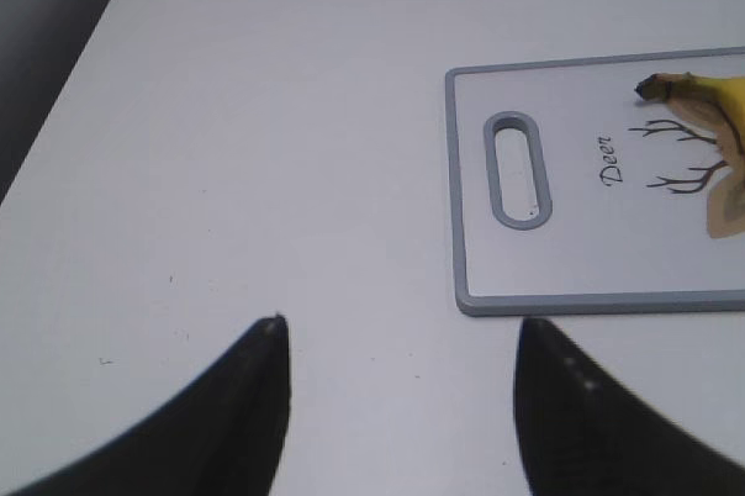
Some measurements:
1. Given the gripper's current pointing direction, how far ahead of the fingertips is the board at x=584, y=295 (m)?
Around 0.218 m forward.
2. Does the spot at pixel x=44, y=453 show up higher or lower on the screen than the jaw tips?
The spot at pixel x=44, y=453 is lower in the photo.
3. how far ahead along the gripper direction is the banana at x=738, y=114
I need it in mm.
The banana at x=738, y=114 is 311 mm ahead.
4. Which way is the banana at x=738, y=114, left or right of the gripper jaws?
Hmm, right.
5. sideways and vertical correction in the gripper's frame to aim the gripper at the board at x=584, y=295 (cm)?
Move the gripper 11.2 cm right and 10.6 cm down.
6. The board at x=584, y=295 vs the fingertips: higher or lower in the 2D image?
In the 2D image, the board at x=584, y=295 appears higher than the fingertips.
